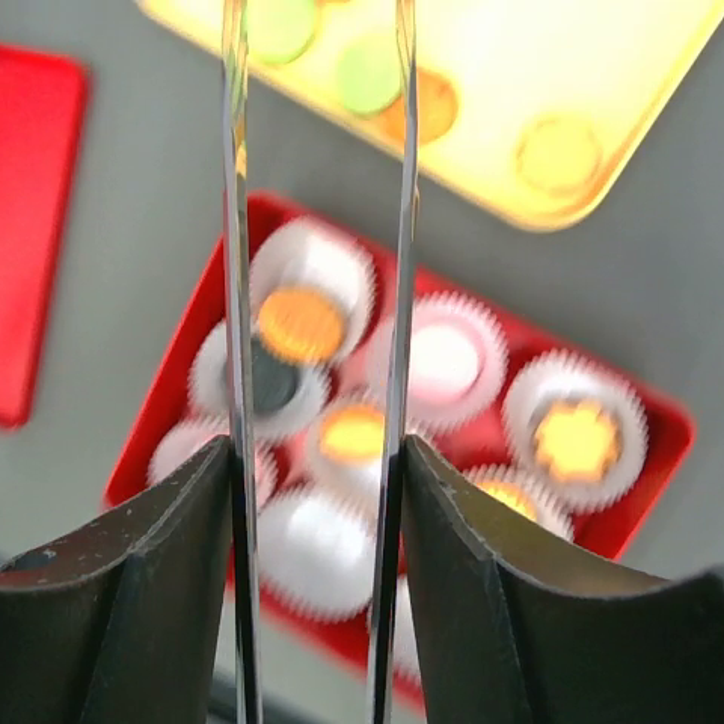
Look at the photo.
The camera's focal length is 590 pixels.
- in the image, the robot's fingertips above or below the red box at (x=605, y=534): above
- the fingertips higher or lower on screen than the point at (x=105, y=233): lower
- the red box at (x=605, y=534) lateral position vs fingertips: right by 14.6 cm
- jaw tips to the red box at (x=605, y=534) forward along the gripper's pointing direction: 4.8 cm
